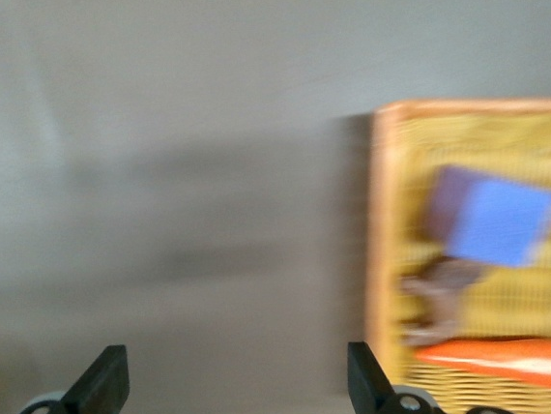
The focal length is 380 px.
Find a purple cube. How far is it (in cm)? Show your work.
Position in the image: (488, 218)
Endpoints: (480, 261), (502, 178)
Apparent size = √((502 - 480)² + (261 - 178)²) = 86 px
Real size ≈ 6.4 cm
Depth = focal length × real size / apparent size = 380 × 6.4 / 86 = 28.3 cm
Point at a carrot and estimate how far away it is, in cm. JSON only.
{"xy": [537, 361], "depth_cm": 33.7}
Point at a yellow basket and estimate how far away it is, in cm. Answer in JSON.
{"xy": [514, 138], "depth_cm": 29.8}
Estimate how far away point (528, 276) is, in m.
0.346
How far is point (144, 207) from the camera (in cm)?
36.6
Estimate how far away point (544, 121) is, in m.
0.268
